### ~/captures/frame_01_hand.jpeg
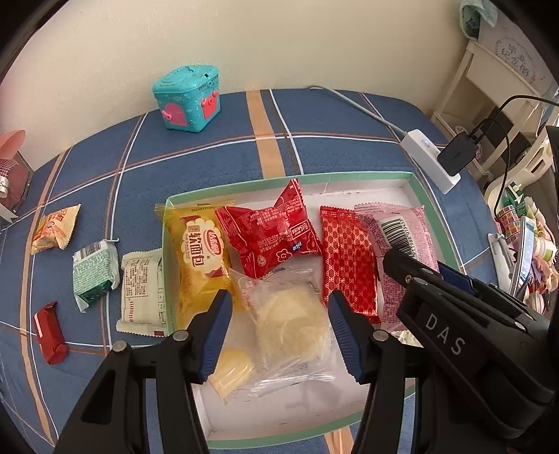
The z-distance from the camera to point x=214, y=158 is 0.240 meters.
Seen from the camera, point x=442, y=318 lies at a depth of 0.053 meters.
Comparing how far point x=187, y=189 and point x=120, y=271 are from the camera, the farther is point x=187, y=189.
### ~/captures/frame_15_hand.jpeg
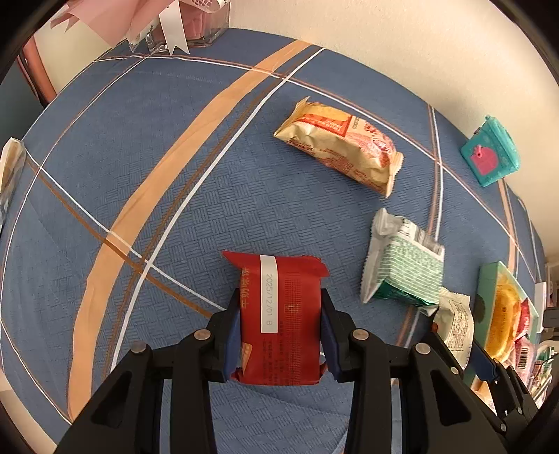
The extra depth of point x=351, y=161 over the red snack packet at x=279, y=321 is 0.042 meters.
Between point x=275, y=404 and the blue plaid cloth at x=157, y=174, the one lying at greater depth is the blue plaid cloth at x=157, y=174.
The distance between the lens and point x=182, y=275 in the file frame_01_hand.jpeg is 0.140 meters.
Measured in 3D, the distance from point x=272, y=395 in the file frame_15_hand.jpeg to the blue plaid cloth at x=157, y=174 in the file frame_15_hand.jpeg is 0.178 meters.
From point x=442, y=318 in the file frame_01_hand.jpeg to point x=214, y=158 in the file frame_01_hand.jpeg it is 0.261 meters.
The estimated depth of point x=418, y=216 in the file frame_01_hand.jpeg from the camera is 0.137 meters.
